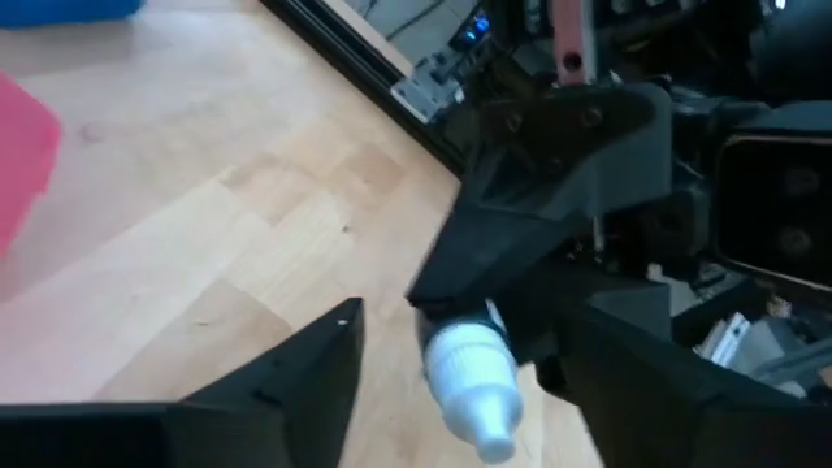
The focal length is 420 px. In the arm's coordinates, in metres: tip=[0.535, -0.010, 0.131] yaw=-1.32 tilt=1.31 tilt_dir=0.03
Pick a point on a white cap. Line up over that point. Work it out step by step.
White cap: pixel (469, 359)
Spot straight below the gripper: (458, 313)
Offset right in the picture ≈ -0.011 m (as if seen from straight overhead; perspective puts the point's pixel right of the landing spot)
Offset up in the picture ≈ -0.026 m
Picture right, in the arm's axes = (cos(yaw), sin(yaw)) = (cos(-1.32), sin(-1.32)) = (0.248, -0.969)
Picture up, in the arm's axes = (-sin(yaw), cos(yaw)) = (0.969, 0.248)
Move = offset right × picture right + offset up × picture up = -0.011 × (0.248, -0.969) + (-0.026) × (0.969, 0.248) = (-0.028, 0.004) m
Goal = tip + move = (0.535, -0.010) + (-0.028, 0.004) = (0.507, -0.006) m
Length of the move = √((-0.028)² + 0.004²) = 0.028 m
Lined up before moving (within 0.02 m)? 0.028 ≥ 0.02, so no
